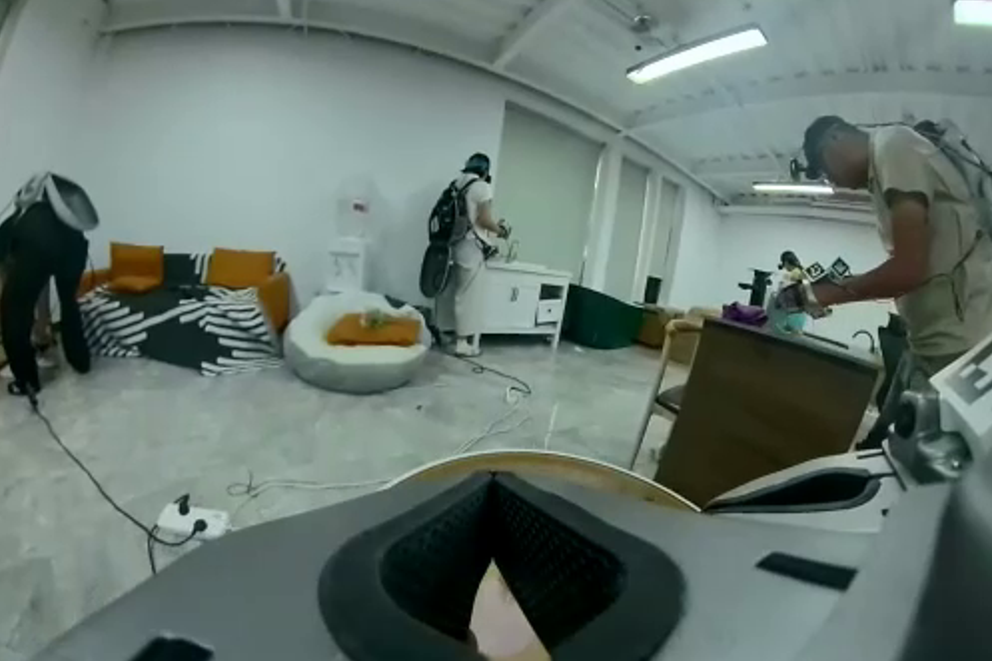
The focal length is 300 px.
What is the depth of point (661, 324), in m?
3.432
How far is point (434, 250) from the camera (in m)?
2.265
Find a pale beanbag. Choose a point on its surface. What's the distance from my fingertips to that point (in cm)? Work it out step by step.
Where the fingertips would meet: pixel (511, 462), depth ≈ 11.0 cm
Pale beanbag: pixel (356, 372), depth ≈ 150.5 cm
Ahead = object depth − fingertip depth = 150.5 − 11.0 = 139.5 cm
Right of the fingertips ≈ -71.6 cm
Down from the fingertips ≈ 20.2 cm
Distance = √(ahead² + right² + down²) = √(139.5² + (-71.6)² + 20.2²) = 158.1 cm
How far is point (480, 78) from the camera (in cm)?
247.2
